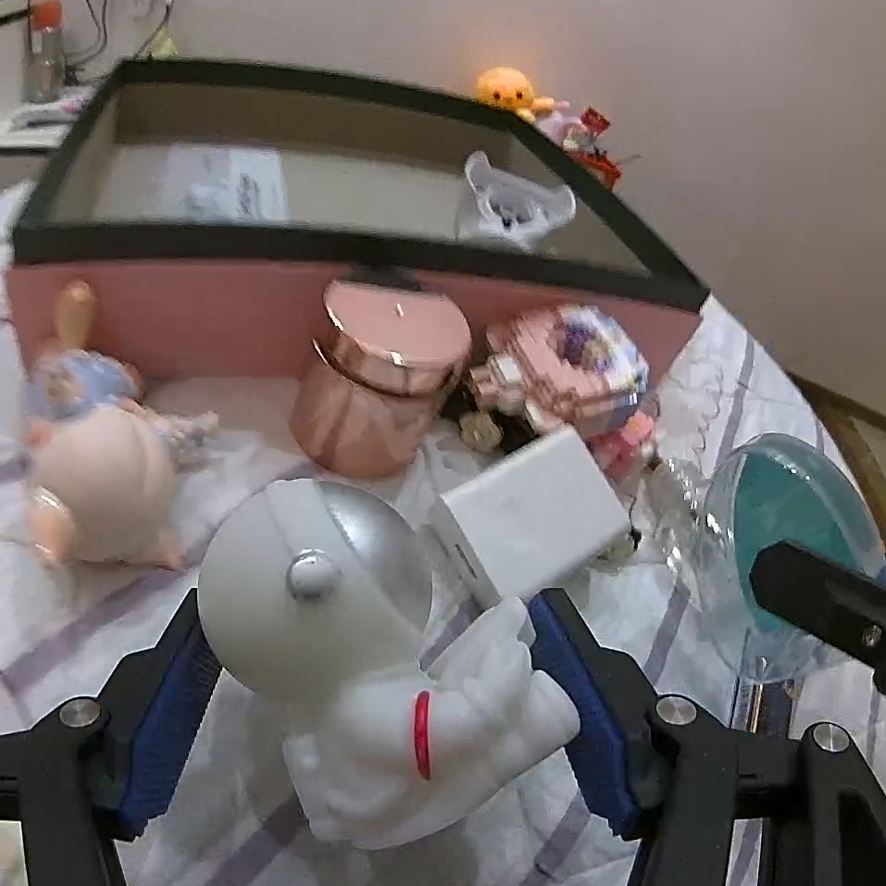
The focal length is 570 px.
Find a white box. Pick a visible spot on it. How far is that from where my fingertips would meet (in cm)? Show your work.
Where the fingertips would meet: pixel (370, 599), depth ~ 13.1 cm
White box: pixel (525, 518), depth ~ 15.7 cm
Forward = object depth - fingertip depth = 15.7 - 13.1 = 2.6 cm
Right of the fingertips ~ 4.4 cm
Down from the fingertips ~ -1.5 cm
Distance = sqrt(forward**2 + right**2 + down**2) = sqrt(2.6**2 + 4.4**2 + (-1.5)**2) = 5.3 cm
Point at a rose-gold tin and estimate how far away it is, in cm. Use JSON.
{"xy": [386, 389], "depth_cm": 15.8}
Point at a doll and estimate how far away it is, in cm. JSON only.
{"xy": [99, 463], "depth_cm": 12.4}
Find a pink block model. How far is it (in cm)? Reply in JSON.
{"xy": [571, 380], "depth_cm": 17.9}
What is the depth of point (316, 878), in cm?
10.1
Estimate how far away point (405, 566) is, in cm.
9.1
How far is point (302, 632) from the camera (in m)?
0.08
